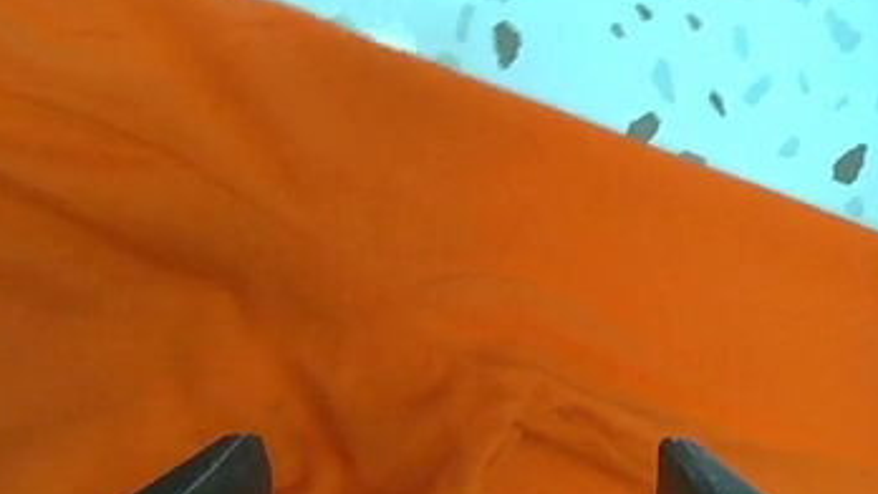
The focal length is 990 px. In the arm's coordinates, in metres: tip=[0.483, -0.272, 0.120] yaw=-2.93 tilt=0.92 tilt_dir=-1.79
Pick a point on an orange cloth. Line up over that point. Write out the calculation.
Orange cloth: pixel (56, 210)
Going straight down, the gripper lands at: (267, 380)
Error right in the picture ≈ -0.046 m
Error up in the picture ≈ 0.039 m
Picture right, in the arm's axes = (cos(yaw), sin(yaw)) = (cos(-2.93), sin(-2.93)) = (-0.978, -0.210)
Picture up, in the arm's axes = (-sin(yaw), cos(yaw)) = (0.210, -0.978)
Move = error right × picture right + error up × picture up = -0.046 × (-0.978, -0.210) + 0.039 × (0.210, -0.978) = (0.053, -0.028) m
Goal = tip + move = (0.483, -0.272) + (0.053, -0.028) = (0.536, -0.300) m
Length of the move = √(0.053² + (-0.028)²) = 0.060 m
Already lined up (within 0.02 m)? 0.060 ≥ 0.02, so no
